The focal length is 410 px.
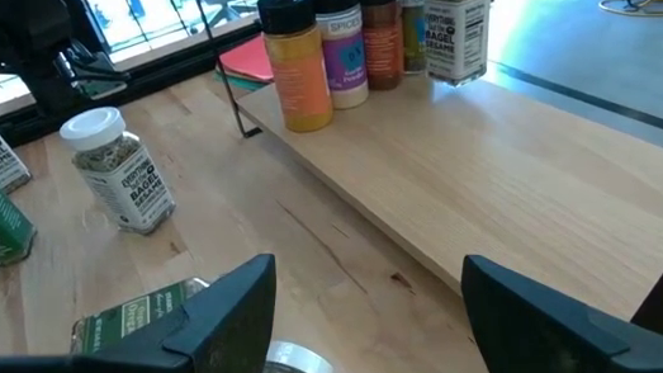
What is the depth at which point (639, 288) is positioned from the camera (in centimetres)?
21.6

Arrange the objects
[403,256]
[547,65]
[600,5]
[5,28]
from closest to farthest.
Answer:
1. [403,256]
2. [5,28]
3. [547,65]
4. [600,5]

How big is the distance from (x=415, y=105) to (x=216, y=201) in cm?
20.9

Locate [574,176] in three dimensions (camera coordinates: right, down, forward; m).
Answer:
(0.172, -0.007, 0.288)

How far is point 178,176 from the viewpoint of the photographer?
435mm

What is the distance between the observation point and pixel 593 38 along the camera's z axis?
2.260m

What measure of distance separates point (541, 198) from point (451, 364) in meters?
0.126

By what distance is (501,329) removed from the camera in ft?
0.277

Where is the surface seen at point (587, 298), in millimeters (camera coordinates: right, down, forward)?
(137, 60, 216)

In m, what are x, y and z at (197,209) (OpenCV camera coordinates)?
(-0.127, 0.022, 0.389)

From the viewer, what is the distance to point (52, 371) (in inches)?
1.36

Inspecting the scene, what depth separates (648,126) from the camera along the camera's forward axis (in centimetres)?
162.8

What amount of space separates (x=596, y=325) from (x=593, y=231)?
0.715 feet

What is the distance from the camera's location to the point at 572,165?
0.297 m

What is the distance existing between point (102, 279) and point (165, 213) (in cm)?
7.7

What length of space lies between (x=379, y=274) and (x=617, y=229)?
155mm

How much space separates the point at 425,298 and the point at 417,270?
24 mm

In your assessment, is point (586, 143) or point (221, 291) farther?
point (586, 143)

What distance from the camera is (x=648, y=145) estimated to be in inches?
11.89

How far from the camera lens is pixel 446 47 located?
0.358m

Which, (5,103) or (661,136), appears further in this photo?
(661,136)

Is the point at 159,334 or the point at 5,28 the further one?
the point at 5,28

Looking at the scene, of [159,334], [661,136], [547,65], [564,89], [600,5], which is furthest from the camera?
[600,5]
